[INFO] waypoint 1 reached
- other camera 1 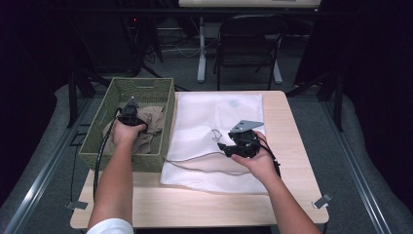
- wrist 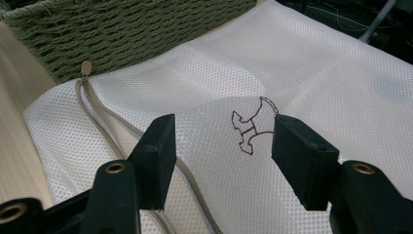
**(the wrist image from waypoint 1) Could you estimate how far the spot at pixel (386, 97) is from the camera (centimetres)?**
Approximately 29.0 cm

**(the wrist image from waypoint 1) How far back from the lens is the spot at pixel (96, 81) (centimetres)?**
Approximately 25.3 cm

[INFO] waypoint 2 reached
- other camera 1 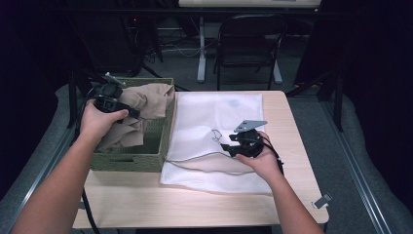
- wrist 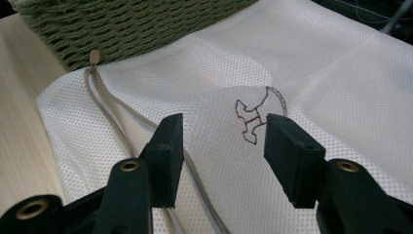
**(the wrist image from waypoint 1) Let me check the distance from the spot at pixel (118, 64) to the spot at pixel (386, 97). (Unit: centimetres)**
Approximately 37.0 cm

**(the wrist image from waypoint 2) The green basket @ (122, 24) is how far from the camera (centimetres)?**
Approximately 25.8 cm

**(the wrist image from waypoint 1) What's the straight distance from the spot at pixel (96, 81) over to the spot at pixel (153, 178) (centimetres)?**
Approximately 22.2 cm

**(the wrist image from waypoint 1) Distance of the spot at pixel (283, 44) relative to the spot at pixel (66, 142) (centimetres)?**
Approximately 33.9 cm

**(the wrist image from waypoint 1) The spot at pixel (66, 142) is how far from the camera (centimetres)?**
Approximately 22.6 cm

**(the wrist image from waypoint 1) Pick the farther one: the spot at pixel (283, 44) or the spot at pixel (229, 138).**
The spot at pixel (283, 44)

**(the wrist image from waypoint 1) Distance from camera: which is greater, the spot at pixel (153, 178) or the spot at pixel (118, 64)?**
The spot at pixel (118, 64)

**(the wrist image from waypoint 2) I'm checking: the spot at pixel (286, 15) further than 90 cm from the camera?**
No

